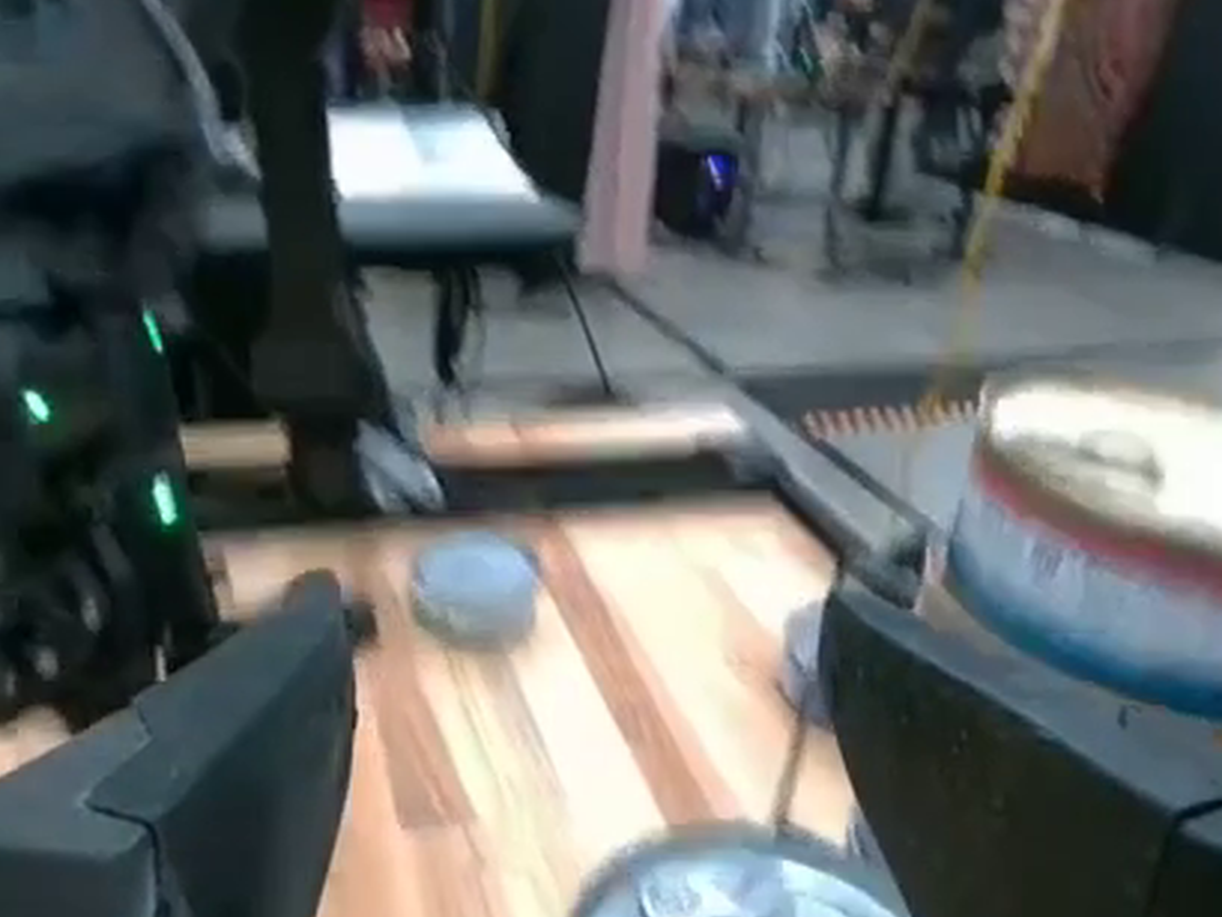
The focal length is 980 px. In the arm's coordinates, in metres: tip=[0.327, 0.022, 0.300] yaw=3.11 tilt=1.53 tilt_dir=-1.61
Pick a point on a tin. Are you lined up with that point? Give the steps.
Tin: at (1184, 542)
Where the gripper would land if lowered straight down: below the image
Offset right in the image ≈ 0.119 m
Offset up in the image ≈ 0.070 m
Image right, in the arm's axes = (cos(yaw), sin(yaw)) = (cos(3.11), sin(3.11)) = (-1.000, 0.032)
Image up, in the arm's axes = (-sin(yaw), cos(yaw)) = (-0.032, -1.000)
Move = offset right * image right + offset up * image up = 0.119 * (-1.000, 0.032) + 0.070 * (-0.032, -1.000) = (-0.121, -0.066) m
Target = tip + move = (0.327, 0.022) + (-0.121, -0.066) = (0.206, -0.044) m
Distance to move = sqrt((-0.121)^2 + (-0.066)^2) = 0.138 m
Lined up (within 0.02 m)? 0.138 >= 0.02, so no
